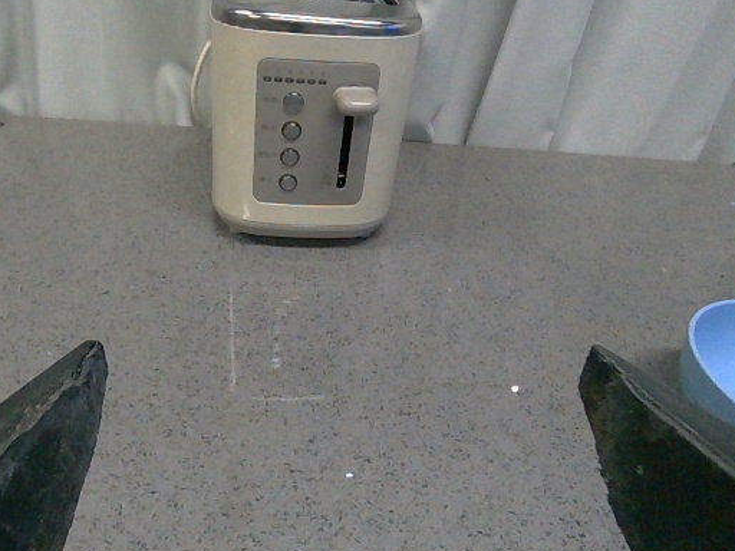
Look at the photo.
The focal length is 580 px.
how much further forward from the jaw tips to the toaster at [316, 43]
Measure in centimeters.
33.0
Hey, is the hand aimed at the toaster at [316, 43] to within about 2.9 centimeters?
yes
